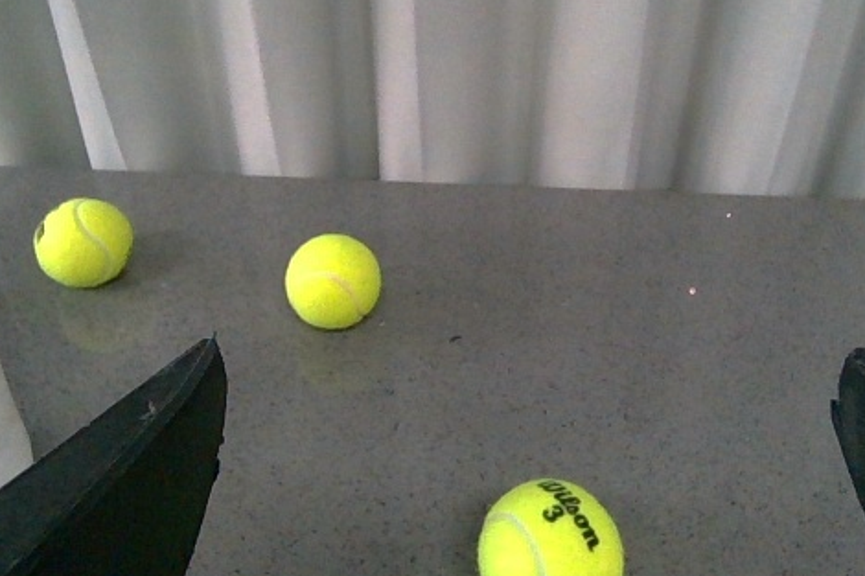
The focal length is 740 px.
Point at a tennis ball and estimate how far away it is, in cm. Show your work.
Pixel: (551, 541)
Endpoints: (479, 555), (622, 555)
Apparent size = 622 − 479 = 143 px
Physical size ≈ 6.5 cm
Distance from the camera = focal length × physical size / apparent size = 740 × 6.5 / 143 = 33.6 cm
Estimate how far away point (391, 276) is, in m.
0.59
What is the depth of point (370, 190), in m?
0.71
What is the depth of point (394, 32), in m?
0.66
